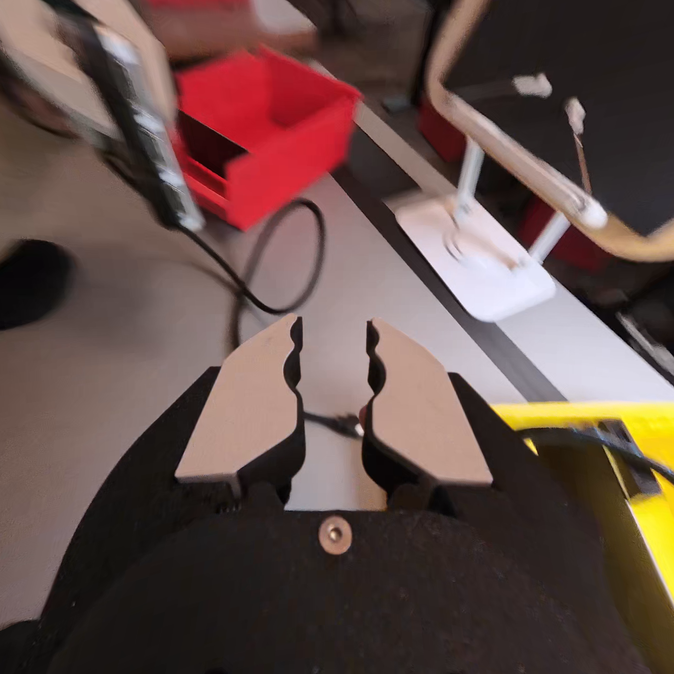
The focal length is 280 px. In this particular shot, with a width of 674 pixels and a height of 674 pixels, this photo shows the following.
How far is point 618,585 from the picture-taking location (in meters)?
0.216

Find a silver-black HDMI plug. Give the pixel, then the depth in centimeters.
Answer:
[344, 427], 29.9 centimeters

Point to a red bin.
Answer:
[277, 127]

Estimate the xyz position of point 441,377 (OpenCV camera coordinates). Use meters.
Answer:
(0.034, 0.013, 0.092)

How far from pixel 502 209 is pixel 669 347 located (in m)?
1.028

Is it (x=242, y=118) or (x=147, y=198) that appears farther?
(x=242, y=118)

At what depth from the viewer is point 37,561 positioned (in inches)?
9.00

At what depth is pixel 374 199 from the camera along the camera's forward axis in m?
0.489

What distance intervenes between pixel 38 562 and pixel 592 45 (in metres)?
0.629

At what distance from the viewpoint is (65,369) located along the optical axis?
0.304m

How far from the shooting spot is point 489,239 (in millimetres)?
453

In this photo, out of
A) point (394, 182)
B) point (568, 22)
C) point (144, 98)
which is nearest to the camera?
point (144, 98)

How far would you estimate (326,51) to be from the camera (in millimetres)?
2513

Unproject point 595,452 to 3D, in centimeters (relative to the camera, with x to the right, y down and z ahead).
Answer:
(21.6, 9.6, 23.6)

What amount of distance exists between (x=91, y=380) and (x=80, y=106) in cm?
26.0

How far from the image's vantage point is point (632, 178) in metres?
0.237

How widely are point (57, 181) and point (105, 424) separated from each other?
0.415 metres

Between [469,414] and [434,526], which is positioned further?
[469,414]

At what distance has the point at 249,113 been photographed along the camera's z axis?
0.528 m
